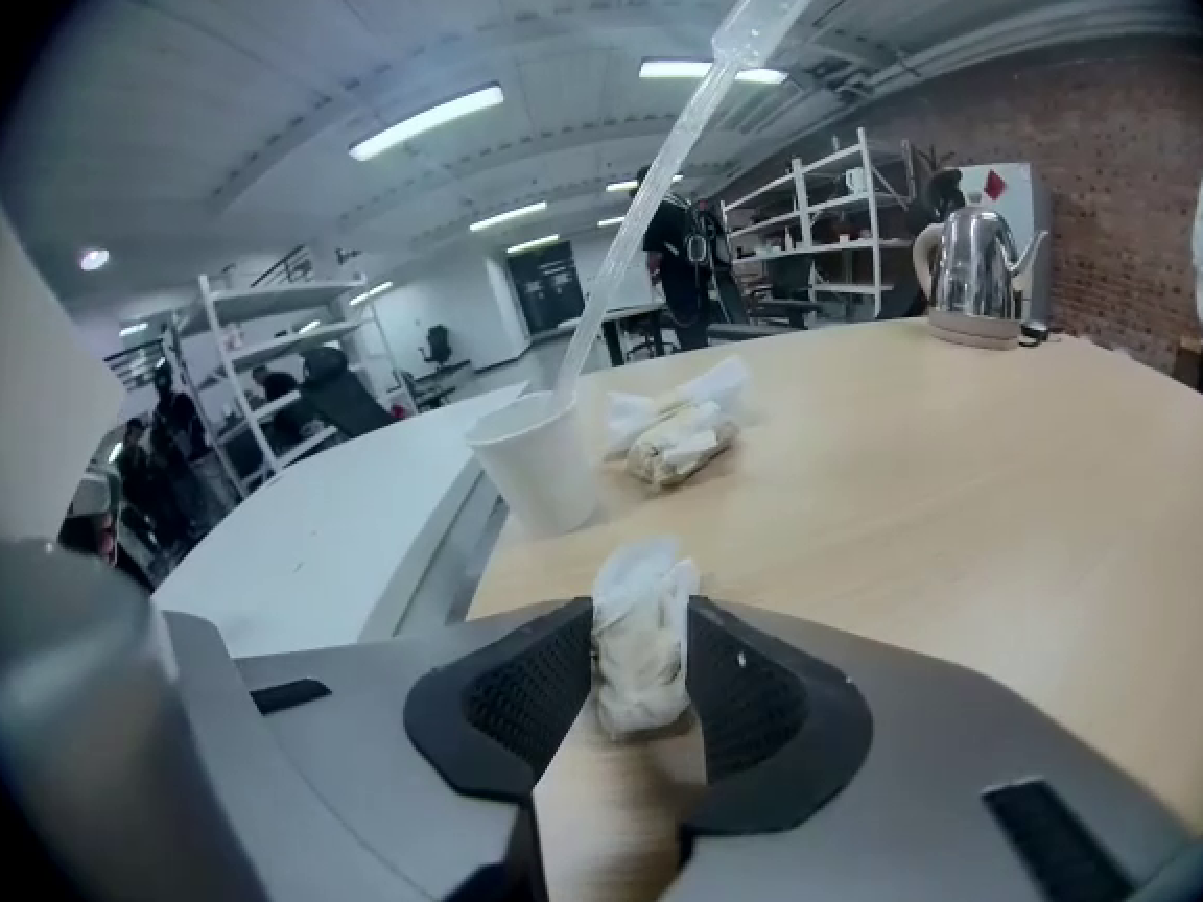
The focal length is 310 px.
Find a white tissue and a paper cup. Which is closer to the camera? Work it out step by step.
White tissue: pixel (631, 669), depth: about 9.5 cm
Paper cup: pixel (529, 449), depth: about 15.7 cm
Comparison: 9.5 < 15.7
Closer to the camera: white tissue
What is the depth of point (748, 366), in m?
0.39
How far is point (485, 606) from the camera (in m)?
0.15
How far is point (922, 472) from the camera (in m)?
0.15
